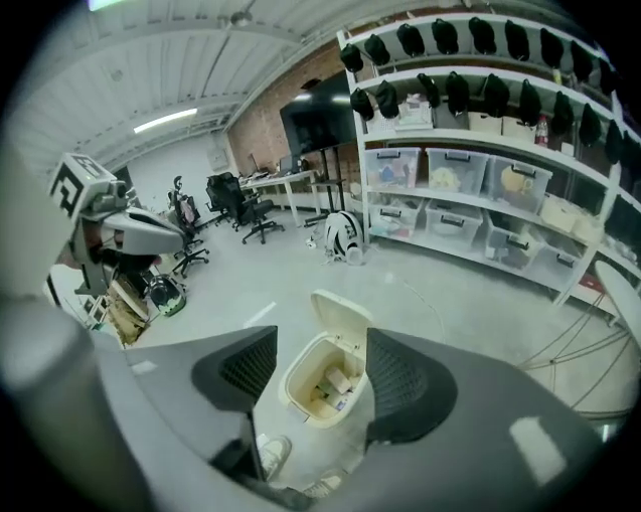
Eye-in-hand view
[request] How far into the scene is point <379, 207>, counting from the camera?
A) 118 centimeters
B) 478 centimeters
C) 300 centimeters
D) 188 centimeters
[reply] A
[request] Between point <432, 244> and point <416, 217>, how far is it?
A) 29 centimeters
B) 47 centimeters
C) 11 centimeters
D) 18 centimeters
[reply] A
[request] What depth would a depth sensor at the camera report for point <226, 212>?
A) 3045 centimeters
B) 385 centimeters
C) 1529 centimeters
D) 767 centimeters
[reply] B
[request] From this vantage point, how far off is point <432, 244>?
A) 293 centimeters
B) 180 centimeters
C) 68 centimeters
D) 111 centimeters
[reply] D
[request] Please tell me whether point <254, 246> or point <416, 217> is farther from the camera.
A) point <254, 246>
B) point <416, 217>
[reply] A
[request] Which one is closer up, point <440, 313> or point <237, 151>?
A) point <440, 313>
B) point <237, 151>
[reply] A
